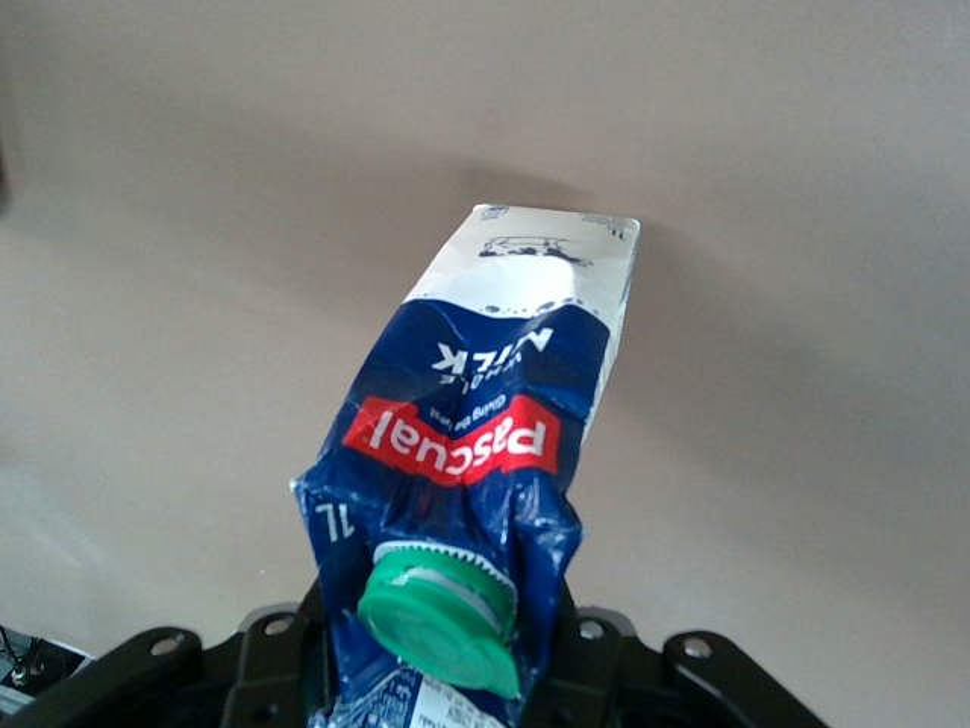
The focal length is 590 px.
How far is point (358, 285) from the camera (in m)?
0.355
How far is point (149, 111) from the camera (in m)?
0.323
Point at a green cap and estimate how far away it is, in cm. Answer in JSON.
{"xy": [440, 599], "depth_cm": 10.8}
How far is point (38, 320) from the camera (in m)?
0.434
